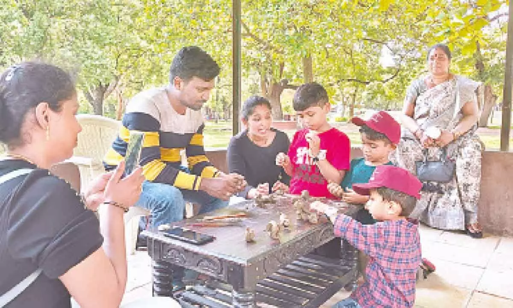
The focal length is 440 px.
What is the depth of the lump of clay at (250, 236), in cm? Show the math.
Edge pixels: (249, 227), (249, 242)
True span ≈ 6.2 cm
Apparent span = 242 - 227 = 15 px
Depth = focal length · true span / apparent span = 440 · 6.2 / 15 = 181.9 cm
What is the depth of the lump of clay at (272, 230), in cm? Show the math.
Edge pixels: (273, 220), (273, 239)
True span ≈ 7.9 cm
Apparent span = 239 - 220 = 19 px
Depth = focal length · true span / apparent span = 440 · 7.9 / 19 = 182.9 cm
